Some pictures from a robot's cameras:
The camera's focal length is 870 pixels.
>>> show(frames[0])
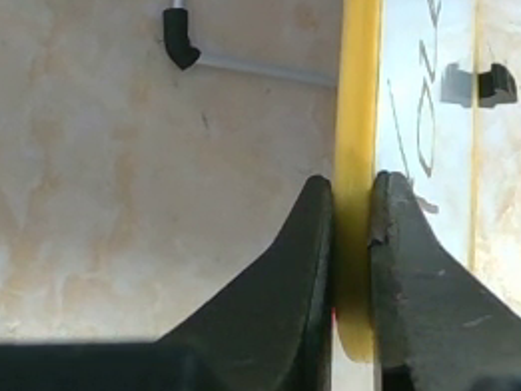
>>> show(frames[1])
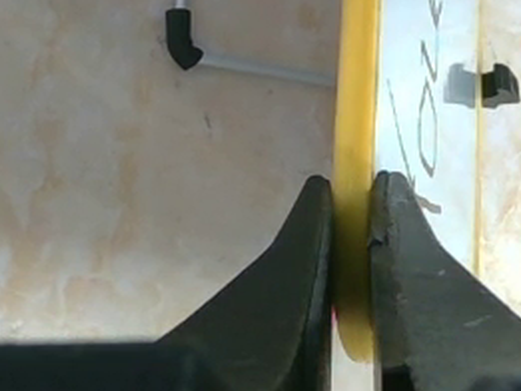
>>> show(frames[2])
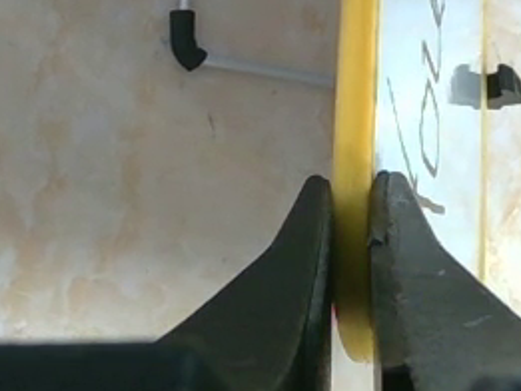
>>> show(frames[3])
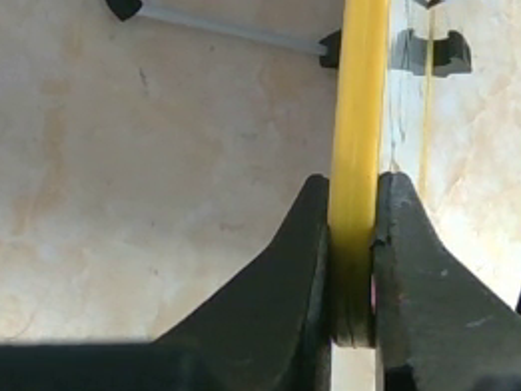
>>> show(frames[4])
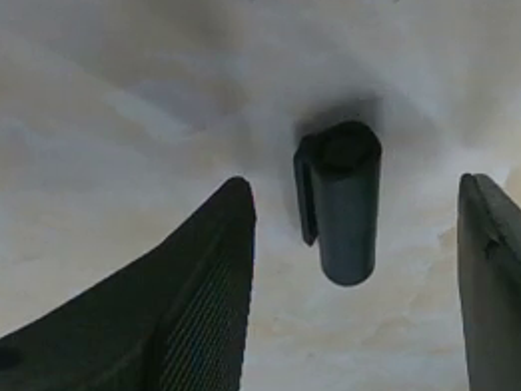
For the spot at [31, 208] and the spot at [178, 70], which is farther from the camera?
spot at [31, 208]

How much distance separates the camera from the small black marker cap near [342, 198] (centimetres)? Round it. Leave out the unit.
15

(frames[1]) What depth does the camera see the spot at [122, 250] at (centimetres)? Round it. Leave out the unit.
35

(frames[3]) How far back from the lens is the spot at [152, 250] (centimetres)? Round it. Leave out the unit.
35

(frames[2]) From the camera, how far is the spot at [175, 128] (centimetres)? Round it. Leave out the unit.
36

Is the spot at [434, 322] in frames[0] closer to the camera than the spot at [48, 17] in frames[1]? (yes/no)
yes

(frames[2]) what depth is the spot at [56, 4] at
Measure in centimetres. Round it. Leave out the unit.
35

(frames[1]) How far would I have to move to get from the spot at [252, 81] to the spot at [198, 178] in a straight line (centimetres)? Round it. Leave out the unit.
5

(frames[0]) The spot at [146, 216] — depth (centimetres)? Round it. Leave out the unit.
36

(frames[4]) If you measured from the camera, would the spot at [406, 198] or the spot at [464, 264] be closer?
spot at [464, 264]

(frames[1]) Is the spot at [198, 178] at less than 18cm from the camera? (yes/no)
no

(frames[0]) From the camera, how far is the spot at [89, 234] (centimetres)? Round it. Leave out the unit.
35

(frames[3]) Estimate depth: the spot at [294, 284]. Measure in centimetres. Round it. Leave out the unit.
10

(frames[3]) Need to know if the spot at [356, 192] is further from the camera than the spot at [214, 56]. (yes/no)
no

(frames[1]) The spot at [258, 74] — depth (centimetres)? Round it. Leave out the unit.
38

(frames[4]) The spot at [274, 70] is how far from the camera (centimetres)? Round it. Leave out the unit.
13

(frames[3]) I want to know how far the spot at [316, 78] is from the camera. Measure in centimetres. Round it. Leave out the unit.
39

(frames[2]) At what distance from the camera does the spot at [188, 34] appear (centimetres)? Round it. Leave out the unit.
36

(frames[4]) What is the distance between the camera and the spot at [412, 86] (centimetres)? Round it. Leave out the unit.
14

